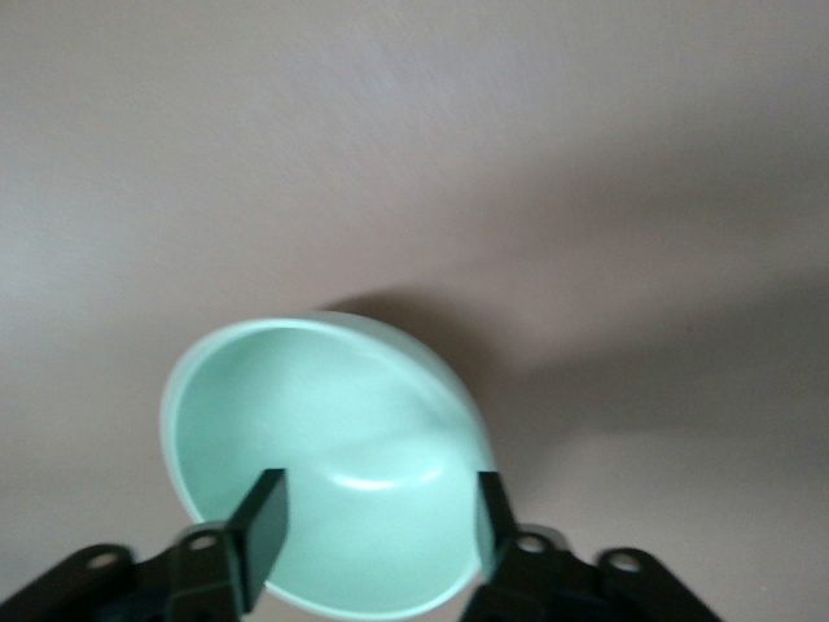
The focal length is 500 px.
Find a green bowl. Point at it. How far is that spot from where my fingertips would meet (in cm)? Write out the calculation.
Where the fingertips would meet: at (384, 495), depth: about 16.4 cm
Green bowl: at (332, 398), depth: about 22.9 cm
Ahead = object depth - fingertip depth = 22.9 - 16.4 = 6.5 cm
Right of the fingertips: about -2.8 cm
Down from the fingertips: about -2.1 cm
Straight-line distance = sqrt(ahead^2 + right^2 + down^2) = sqrt(6.5^2 + (-2.8)^2 + (-2.1)^2) = 7.4 cm
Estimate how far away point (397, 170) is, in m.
0.20
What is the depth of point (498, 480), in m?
0.15
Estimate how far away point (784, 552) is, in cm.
20.8
